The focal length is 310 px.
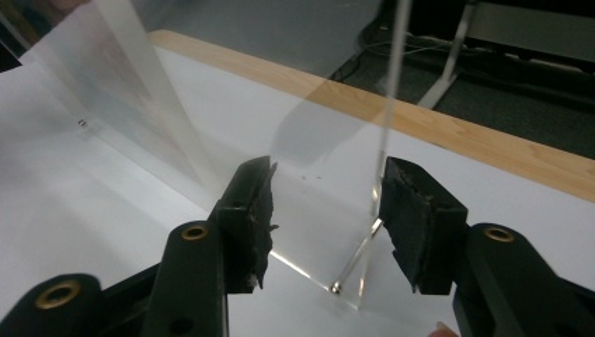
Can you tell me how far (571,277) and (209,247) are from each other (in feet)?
0.829

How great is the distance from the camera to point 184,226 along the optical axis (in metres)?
0.072

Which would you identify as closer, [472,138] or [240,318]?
[240,318]

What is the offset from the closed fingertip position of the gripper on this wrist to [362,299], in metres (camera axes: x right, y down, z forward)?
(0.034, 0.079, 0.084)

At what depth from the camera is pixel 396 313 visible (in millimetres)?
190

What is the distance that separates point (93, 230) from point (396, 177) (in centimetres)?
24.4

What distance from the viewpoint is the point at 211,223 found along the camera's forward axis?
0.073 m

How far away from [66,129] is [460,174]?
40.9 cm

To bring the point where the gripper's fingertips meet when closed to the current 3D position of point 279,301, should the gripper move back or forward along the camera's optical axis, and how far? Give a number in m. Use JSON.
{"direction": "forward", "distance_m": 0.085}

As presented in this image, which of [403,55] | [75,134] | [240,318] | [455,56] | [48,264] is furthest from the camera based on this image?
[403,55]

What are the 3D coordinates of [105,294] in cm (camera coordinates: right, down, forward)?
(-4.0, 2.6, 6.3)

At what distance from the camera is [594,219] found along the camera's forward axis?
236 millimetres

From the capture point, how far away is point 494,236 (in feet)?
0.221

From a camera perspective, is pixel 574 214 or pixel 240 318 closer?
pixel 240 318

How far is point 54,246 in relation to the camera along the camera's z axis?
0.752 feet

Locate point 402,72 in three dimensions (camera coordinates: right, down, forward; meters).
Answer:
(0.583, -0.533, 1.691)

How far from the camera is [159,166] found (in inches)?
10.96

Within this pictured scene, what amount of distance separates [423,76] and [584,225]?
5.207 ft

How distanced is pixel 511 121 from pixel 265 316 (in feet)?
5.123

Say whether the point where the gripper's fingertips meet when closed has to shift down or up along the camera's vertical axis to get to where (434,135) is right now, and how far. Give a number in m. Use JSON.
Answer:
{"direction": "up", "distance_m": 0.043}

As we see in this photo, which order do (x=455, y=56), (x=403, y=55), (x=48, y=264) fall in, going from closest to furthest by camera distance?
(x=48, y=264), (x=455, y=56), (x=403, y=55)

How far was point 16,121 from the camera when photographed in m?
0.349

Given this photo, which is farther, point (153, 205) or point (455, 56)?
point (455, 56)

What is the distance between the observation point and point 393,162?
9.8cm

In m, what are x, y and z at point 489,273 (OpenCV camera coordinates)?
(0.036, 0.020, 0.057)

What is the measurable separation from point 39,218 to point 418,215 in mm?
297

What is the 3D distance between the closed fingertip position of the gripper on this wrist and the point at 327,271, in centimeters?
11.8
